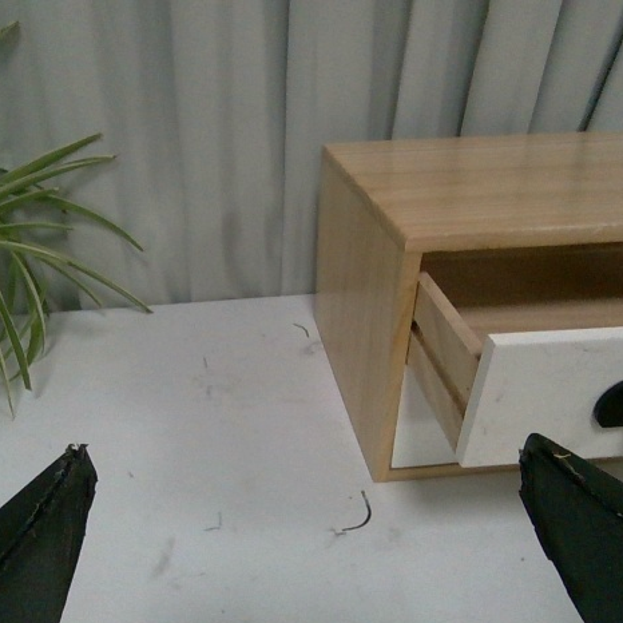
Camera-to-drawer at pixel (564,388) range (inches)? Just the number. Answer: 10.0
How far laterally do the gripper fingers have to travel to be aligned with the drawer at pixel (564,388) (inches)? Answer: 5.7 right
